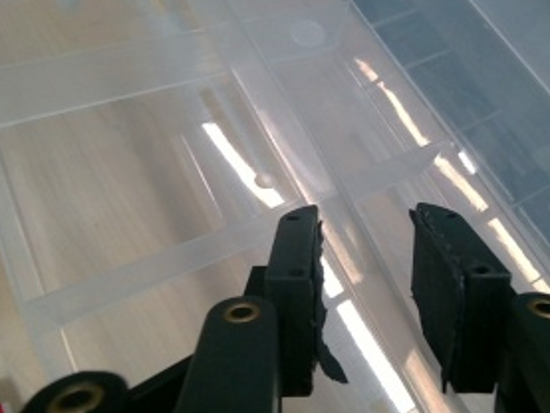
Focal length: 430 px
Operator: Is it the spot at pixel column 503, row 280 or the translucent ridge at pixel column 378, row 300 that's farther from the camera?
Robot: translucent ridge at pixel column 378, row 300
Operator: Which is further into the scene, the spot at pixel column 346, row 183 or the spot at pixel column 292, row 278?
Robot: spot at pixel column 346, row 183
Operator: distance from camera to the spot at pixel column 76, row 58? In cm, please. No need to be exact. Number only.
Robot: 34
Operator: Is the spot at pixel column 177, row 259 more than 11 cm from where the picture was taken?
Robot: yes
